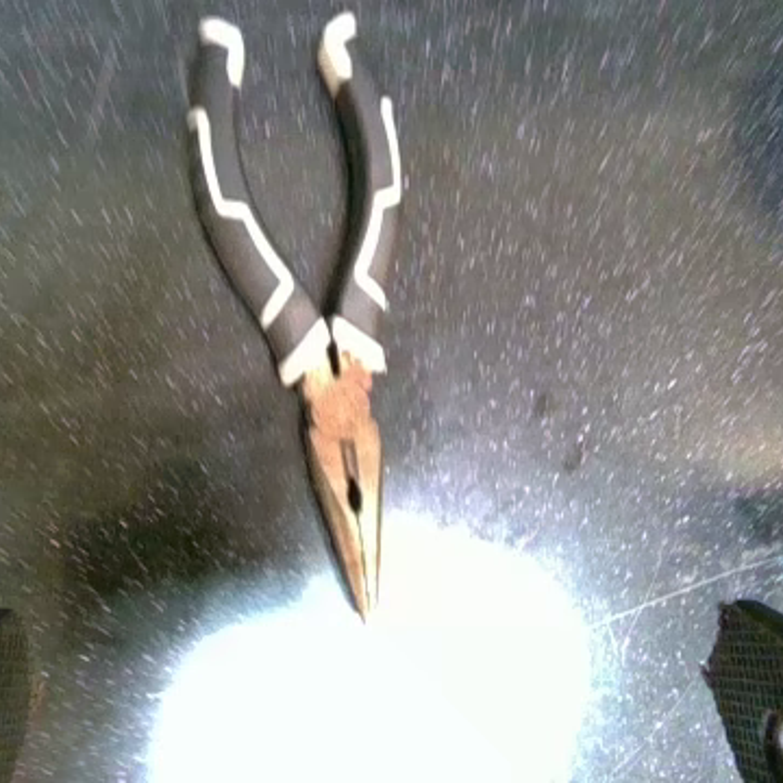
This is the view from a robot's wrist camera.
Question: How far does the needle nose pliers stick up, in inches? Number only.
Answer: 0.6

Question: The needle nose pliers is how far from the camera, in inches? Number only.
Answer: 7.8

